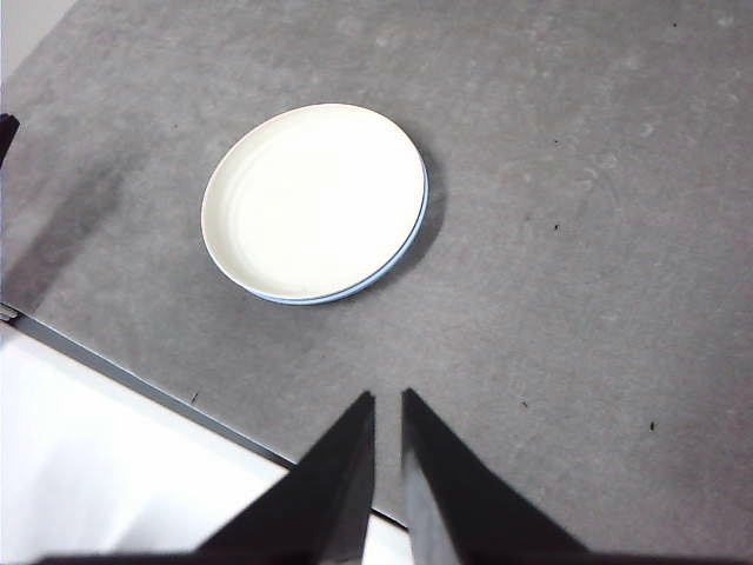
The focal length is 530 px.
### Is the white plate's width under 100 mm? Yes or no?
No.

### Checking: how far is the white plate from my camera right now?
486 mm.

